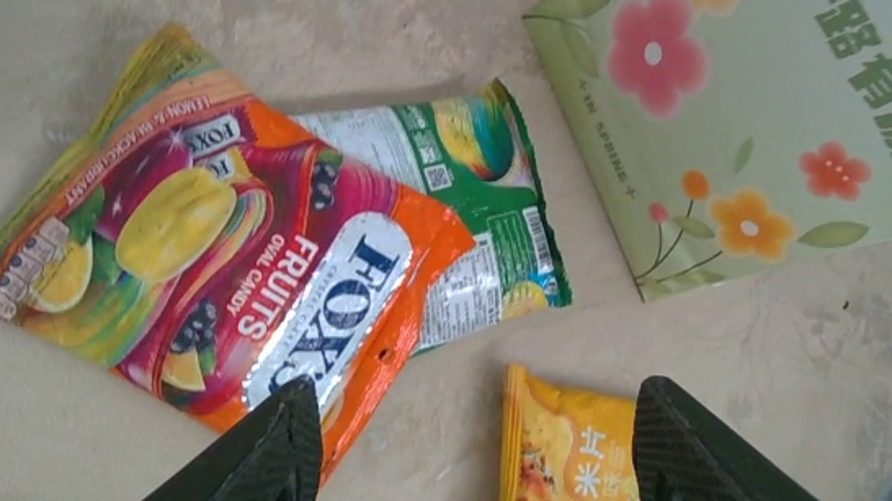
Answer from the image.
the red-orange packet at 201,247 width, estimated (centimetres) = 16.4
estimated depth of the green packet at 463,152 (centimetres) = 32.9
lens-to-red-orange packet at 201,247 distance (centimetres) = 24.5
